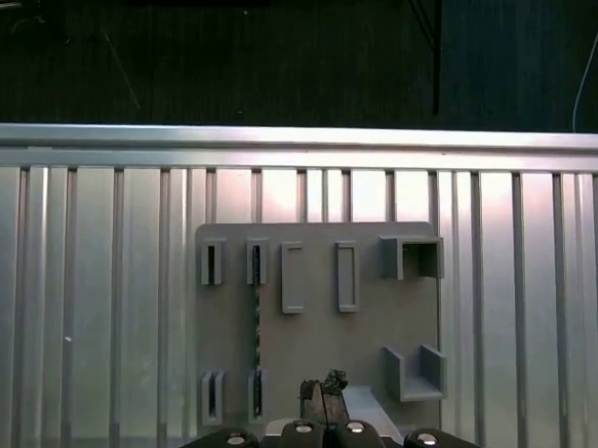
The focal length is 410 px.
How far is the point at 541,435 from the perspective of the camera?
0.362 m

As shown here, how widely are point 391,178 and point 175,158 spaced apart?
0.627 feet

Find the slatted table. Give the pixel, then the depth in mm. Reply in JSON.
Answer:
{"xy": [69, 280], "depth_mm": 337}

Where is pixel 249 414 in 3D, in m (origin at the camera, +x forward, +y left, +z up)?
(0.315, 0.038, -0.149)

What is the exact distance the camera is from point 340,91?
1.178m

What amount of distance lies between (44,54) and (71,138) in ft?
3.353

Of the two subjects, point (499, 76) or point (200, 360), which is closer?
point (200, 360)

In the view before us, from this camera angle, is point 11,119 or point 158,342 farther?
point 11,119

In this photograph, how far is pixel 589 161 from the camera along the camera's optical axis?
38.1 centimetres

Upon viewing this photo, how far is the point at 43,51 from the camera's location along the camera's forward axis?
1.122 meters

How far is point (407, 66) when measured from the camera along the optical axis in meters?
1.203

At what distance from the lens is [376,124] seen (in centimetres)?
117.8

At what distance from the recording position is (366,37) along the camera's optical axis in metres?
1.200

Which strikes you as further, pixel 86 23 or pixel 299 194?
pixel 86 23

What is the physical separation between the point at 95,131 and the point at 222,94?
2.810ft

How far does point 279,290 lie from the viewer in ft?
1.128

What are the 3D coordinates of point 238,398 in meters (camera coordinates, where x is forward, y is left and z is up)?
(0.337, 0.051, -0.146)

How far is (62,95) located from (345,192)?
3.563 feet
